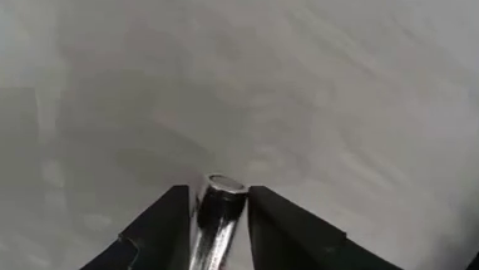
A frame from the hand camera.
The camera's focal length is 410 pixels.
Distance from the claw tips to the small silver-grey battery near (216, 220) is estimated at 0.5 cm.
